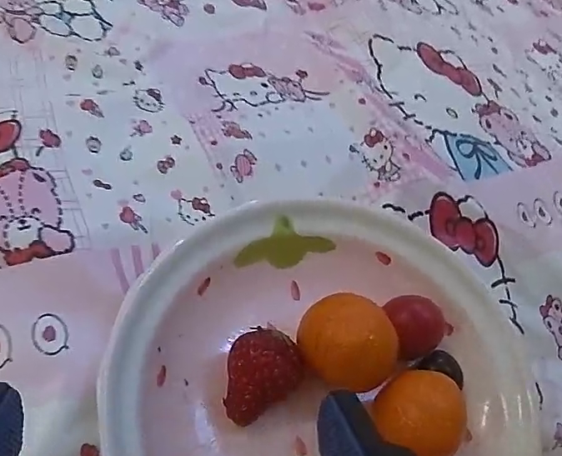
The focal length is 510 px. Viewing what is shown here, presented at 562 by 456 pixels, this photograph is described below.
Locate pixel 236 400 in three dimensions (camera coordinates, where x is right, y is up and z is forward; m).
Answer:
(-0.016, -0.067, 0.192)

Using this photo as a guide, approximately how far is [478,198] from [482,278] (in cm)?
4.7

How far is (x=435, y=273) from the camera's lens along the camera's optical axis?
0.253 meters

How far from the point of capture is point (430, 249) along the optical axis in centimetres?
25.4

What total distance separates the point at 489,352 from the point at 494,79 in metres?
0.236

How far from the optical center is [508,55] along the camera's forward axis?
1.356ft

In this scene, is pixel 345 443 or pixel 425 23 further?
pixel 425 23

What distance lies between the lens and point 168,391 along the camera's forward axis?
0.192 meters

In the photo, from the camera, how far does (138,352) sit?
0.612 feet

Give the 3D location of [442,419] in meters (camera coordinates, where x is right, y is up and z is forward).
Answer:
(0.067, -0.073, 0.186)

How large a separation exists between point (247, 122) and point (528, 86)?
0.262 m

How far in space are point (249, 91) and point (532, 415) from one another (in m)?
0.237

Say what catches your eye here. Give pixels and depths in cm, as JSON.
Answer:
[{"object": "plate", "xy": [131, 453], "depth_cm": 16.2}, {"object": "pink printed bedcover", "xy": [82, 76], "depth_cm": 27.6}]

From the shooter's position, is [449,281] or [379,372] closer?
[379,372]

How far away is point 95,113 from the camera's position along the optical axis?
0.855ft

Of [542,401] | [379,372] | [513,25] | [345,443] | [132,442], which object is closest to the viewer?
[345,443]

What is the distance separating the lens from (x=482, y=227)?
27.5 centimetres

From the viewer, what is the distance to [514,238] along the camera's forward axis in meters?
0.280
